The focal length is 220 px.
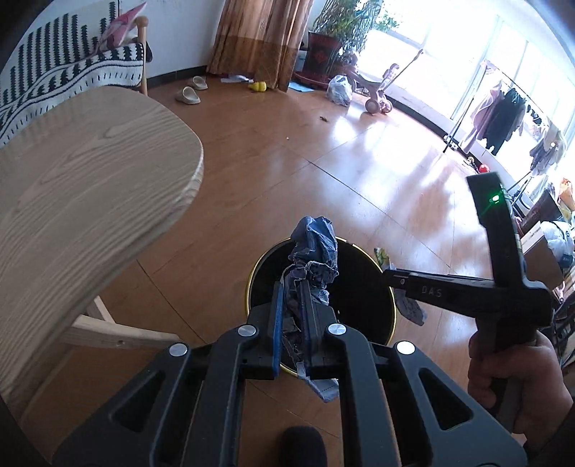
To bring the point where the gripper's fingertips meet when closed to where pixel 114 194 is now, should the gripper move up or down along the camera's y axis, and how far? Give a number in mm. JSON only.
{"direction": "up", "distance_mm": 62}

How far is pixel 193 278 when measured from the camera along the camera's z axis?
0.540 m

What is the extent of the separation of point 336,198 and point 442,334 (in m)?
0.684

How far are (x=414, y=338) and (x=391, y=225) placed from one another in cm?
46.9

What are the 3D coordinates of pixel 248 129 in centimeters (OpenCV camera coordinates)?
(-20.8, -53.9, 104.9)

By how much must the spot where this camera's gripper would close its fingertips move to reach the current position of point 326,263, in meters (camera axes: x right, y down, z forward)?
(0.024, -0.016, 0.005)

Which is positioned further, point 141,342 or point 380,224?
point 380,224

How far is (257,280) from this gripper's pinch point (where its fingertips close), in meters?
0.206

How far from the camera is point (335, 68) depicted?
1768 millimetres

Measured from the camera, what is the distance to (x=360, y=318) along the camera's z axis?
1.331 feet

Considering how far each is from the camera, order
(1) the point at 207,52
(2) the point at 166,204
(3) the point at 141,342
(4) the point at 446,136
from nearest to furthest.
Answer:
(2) the point at 166,204 < (3) the point at 141,342 < (1) the point at 207,52 < (4) the point at 446,136

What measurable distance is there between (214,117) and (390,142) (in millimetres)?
1249

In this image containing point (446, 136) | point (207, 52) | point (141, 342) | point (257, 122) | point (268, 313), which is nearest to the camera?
point (268, 313)

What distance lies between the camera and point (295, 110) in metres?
1.355

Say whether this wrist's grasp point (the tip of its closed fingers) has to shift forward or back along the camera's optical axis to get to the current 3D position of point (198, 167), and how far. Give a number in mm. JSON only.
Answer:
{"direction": "forward", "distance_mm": 21}

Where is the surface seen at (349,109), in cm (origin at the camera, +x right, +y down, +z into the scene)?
(53.6, -107.7, 167.0)

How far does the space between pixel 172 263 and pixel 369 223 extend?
2.312 ft

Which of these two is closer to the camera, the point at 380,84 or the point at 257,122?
the point at 257,122

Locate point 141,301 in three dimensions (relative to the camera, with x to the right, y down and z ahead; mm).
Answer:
(-381, 178, 462)

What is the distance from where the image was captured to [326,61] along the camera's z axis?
167.2cm

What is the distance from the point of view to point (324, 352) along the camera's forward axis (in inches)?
2.76

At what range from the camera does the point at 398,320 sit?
600 mm

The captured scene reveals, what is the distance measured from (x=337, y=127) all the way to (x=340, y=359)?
149.3 centimetres

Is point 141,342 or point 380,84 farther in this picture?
point 380,84

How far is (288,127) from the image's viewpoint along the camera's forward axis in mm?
1148

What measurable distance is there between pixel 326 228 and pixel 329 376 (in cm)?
9.6

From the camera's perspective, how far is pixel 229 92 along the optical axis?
4.507 feet
